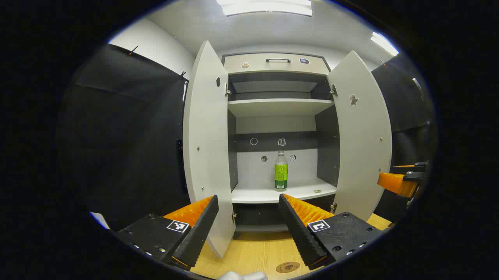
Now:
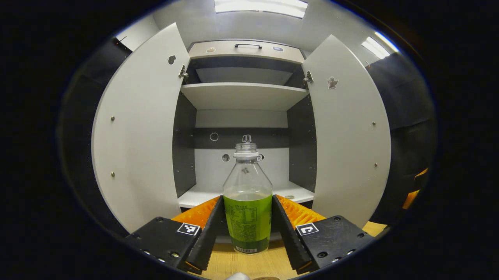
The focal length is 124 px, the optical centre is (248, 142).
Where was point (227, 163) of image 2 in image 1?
[265, 163]
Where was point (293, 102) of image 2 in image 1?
[320, 109]
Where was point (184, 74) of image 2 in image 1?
[228, 91]
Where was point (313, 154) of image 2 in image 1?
[337, 156]
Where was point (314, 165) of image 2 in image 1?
[337, 166]
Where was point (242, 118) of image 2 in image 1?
[277, 124]
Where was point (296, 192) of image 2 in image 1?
[322, 187]
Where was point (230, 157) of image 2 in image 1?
[268, 158]
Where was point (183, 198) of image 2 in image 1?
[233, 196]
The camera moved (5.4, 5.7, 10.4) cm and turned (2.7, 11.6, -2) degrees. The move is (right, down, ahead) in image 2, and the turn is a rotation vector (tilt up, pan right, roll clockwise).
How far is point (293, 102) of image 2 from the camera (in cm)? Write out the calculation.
In image 1: (320, 109)
Lens distortion: too large to triangulate
Estimated depth ≈ 51.6 cm
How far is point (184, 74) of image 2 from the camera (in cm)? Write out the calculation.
In image 1: (228, 91)
Lens distortion: too large to triangulate
Estimated depth ≈ 32.7 cm
